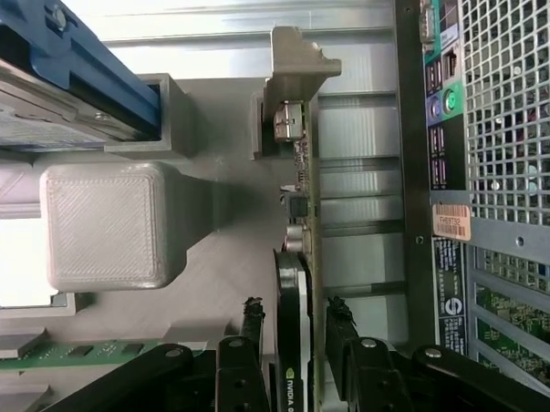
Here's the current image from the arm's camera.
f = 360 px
1. How long would a straight line from the spot near (257, 129) to the gpu near (295, 279) be in cm?
It comes to 7.7cm.
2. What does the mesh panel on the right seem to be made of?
It seems to be made of metal.
3. Depth of the gpu near (295, 279) from the viewer in cm?
14.5cm, roughly.
4. Looking at this photo, what's the depth of pixel (487, 45) in cm?
I'd say 14.7cm.
5. Estimate depth: the spot near (257, 129). Measure in cm.
Maybe 17.8cm.
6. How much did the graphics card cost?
Can't tell from the photo.
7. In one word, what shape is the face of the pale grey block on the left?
Square
